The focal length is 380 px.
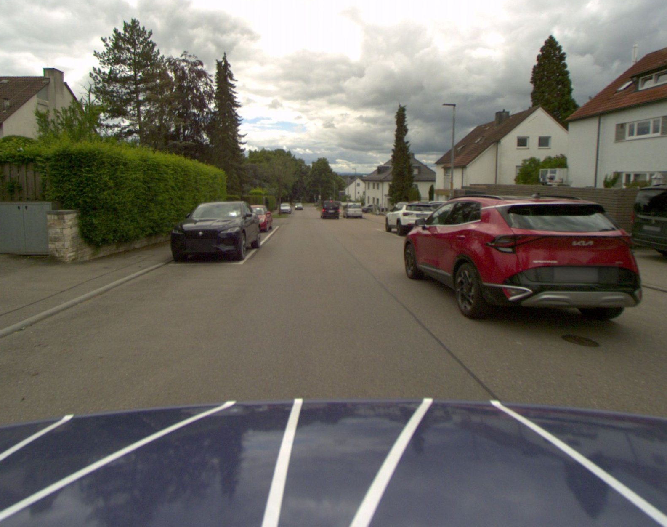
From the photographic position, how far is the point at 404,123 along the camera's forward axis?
4338cm

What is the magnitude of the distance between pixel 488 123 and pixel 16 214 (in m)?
47.2

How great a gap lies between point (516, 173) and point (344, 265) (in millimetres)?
31500

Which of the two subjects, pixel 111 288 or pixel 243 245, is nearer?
pixel 111 288

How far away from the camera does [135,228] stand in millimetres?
11060

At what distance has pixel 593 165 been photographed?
2528 cm

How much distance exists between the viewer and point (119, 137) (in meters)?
36.1

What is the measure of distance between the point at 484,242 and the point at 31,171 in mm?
10478

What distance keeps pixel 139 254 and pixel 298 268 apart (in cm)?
569

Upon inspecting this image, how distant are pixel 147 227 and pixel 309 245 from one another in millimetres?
5862

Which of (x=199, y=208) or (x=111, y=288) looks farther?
(x=199, y=208)

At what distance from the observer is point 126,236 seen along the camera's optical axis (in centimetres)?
1063

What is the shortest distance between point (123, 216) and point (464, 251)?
361 inches

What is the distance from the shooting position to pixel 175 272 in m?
9.28

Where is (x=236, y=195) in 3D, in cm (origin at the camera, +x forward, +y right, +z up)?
(3713, -989, 680)

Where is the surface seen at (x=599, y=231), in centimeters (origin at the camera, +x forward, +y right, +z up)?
(367, 236, 31)

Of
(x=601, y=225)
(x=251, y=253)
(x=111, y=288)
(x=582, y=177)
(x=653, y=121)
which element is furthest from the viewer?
(x=582, y=177)

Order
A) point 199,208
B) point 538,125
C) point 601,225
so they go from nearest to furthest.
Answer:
point 601,225 < point 199,208 < point 538,125

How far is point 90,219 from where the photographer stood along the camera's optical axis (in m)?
8.89

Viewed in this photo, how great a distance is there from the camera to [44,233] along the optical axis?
8.42 m

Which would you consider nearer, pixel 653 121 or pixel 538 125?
pixel 653 121

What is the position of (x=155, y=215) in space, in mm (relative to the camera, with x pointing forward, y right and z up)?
(12182, -5968, 1573)

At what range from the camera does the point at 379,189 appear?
6956 cm
